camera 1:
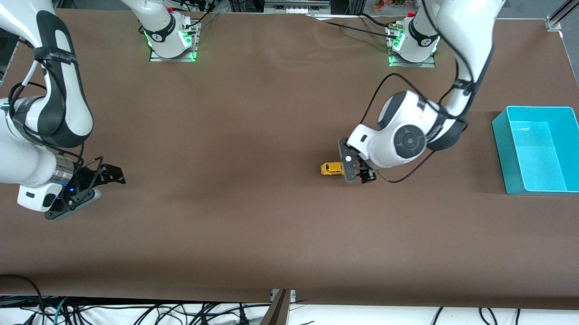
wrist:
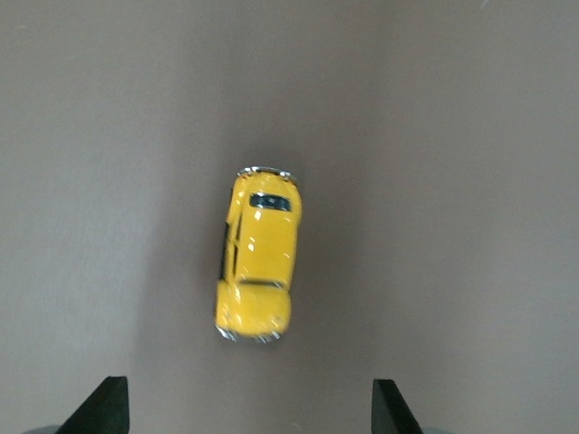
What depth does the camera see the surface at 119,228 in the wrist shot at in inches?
around 10.2 inches

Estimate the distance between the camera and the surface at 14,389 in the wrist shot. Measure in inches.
around 9.5 inches

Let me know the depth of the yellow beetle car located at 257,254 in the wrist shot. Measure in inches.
around 9.4 inches

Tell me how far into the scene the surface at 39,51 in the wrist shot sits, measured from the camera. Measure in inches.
around 9.8 inches

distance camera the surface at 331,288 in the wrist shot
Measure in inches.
around 11.5 inches

